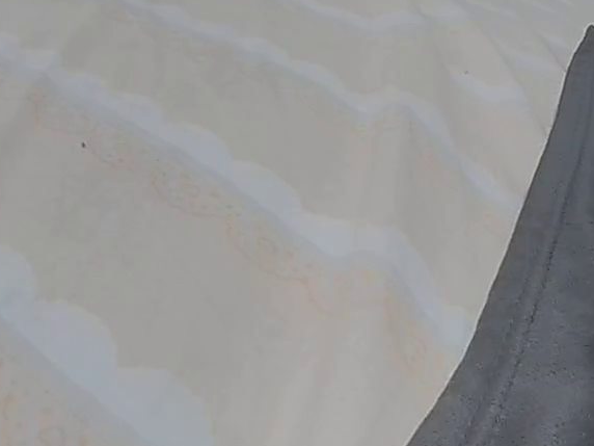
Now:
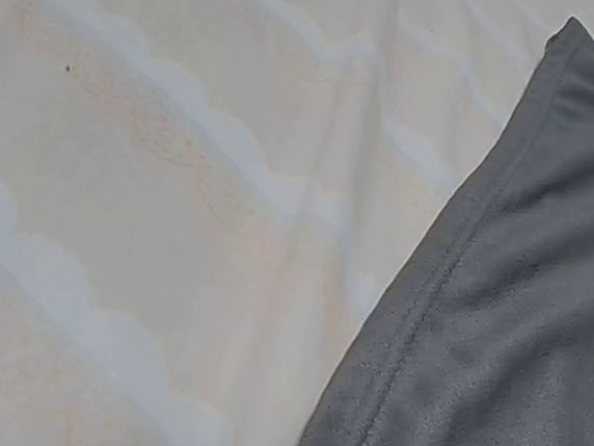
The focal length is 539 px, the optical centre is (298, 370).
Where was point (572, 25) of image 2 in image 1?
[591, 33]
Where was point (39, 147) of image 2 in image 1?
[60, 218]
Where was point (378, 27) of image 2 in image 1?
[399, 68]
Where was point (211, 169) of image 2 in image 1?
[243, 217]
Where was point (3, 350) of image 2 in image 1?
[25, 423]
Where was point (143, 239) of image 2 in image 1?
[175, 293]
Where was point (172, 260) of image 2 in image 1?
[209, 311]
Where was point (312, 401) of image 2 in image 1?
out of view
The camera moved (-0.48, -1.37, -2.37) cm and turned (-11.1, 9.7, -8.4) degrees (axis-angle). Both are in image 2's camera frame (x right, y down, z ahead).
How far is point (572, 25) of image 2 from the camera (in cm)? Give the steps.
Match in image 1: (591, 33)
Lens distortion: too large to triangulate
Depth by eye ~ 31.7 cm
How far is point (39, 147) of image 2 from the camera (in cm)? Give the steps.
Match in image 1: (60, 218)
Lens distortion: too large to triangulate
Depth by eye ~ 13.8 cm
